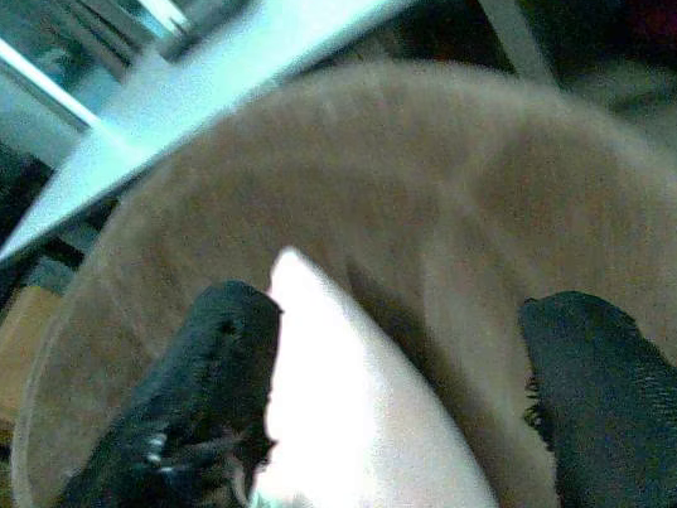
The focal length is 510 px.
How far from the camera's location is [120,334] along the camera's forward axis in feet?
1.990

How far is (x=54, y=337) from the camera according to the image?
642mm

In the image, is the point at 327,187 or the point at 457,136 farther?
the point at 327,187

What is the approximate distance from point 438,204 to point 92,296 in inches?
18.05

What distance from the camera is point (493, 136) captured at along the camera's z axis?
31.9cm

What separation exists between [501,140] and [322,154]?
155 mm

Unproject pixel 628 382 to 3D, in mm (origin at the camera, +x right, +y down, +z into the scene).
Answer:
(39, 17, 67)

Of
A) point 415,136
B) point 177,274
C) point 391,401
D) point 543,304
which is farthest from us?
point 177,274

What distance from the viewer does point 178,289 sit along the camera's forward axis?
544 millimetres

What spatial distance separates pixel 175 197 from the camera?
1.813 ft

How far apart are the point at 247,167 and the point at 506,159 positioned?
0.259 m

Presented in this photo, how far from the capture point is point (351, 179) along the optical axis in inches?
15.79

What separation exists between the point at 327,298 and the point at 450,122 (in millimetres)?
146

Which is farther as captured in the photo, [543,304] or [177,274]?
[177,274]

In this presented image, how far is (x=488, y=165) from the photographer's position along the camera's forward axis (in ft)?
1.034

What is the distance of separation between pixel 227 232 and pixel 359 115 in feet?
0.569

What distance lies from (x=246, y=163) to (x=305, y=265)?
15.2 cm

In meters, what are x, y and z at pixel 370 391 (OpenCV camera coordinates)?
(0.019, 0.081, 0.303)

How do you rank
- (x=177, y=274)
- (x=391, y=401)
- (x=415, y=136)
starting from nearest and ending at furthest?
(x=391, y=401) < (x=415, y=136) < (x=177, y=274)

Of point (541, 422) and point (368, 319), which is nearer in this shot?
point (541, 422)

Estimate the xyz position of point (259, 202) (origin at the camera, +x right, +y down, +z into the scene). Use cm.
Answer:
(-7.0, -4.6, 46.1)

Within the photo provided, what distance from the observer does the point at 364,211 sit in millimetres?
389

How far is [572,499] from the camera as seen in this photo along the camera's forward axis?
70 mm
